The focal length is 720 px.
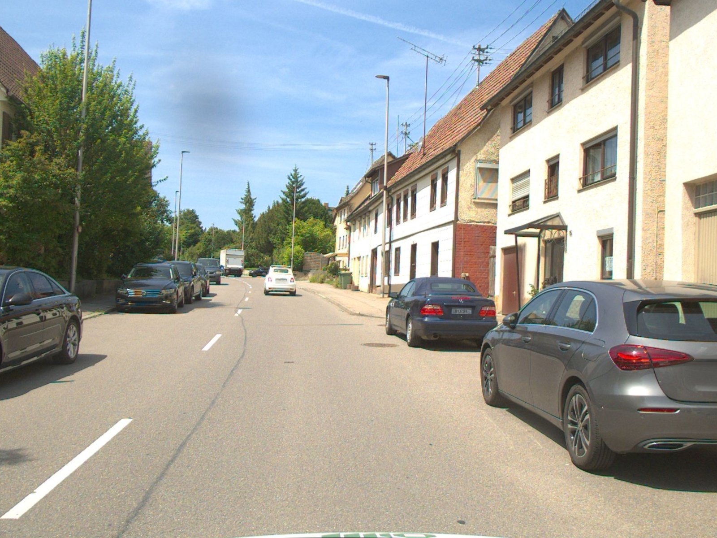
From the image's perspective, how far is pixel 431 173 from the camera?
28.2 metres

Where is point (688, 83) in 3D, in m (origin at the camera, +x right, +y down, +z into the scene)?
(5.79, -3.11, 12.85)

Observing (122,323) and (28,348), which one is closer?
(28,348)

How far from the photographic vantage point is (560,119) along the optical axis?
18.9 meters

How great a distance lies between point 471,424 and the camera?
723 cm

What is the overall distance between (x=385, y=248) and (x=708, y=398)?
31.0 meters

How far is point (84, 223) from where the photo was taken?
23.4 m

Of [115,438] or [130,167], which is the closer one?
[115,438]

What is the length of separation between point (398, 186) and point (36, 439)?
90.2ft

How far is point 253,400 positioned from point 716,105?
888 cm

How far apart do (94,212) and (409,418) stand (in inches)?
741

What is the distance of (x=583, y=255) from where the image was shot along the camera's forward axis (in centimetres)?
1715

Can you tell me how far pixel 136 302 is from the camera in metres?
21.7

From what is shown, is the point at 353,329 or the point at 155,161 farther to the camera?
the point at 155,161

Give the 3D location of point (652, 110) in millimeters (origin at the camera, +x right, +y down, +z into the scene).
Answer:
(5827, -2995, 14475)

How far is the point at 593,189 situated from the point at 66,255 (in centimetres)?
1740

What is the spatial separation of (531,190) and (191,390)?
14.4 meters

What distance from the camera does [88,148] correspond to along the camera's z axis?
2519cm

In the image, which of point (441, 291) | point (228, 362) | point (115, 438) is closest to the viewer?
point (115, 438)

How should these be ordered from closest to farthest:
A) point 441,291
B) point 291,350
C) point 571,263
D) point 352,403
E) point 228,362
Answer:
point 352,403 → point 228,362 → point 291,350 → point 441,291 → point 571,263

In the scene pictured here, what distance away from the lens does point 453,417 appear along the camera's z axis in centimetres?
747

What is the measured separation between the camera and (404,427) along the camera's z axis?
6.94m

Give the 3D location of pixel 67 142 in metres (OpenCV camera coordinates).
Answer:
(-9.40, -3.88, 23.12)
